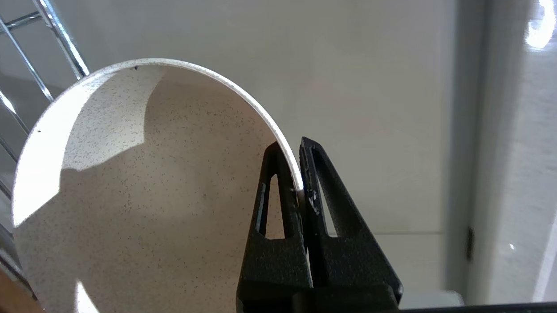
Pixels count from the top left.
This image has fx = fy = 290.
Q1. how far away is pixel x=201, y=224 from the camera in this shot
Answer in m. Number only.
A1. 0.180

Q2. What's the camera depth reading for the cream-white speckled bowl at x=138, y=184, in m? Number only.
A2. 0.174

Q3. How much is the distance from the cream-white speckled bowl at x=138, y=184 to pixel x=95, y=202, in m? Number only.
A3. 0.025

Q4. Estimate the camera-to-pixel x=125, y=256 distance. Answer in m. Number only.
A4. 0.173

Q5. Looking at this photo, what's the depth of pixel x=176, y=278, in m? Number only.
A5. 0.177

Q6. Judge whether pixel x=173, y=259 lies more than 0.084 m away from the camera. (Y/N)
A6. Y.

